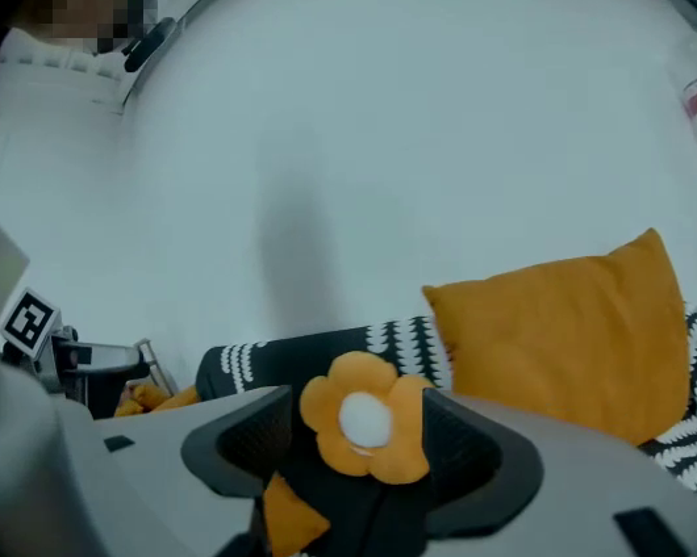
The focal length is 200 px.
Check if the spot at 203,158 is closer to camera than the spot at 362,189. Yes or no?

no

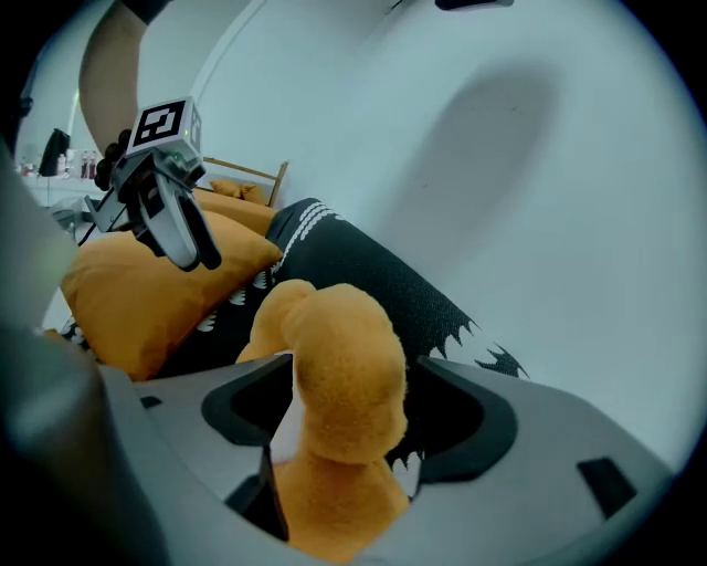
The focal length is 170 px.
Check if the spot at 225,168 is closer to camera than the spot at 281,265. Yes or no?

no

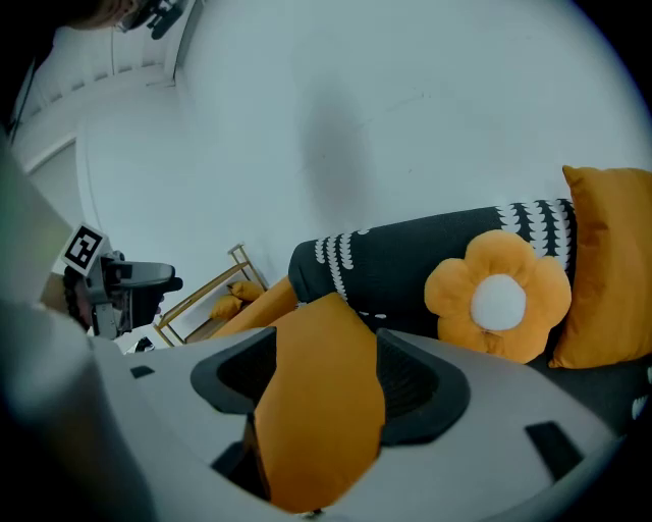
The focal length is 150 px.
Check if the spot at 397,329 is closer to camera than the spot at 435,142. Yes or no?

no

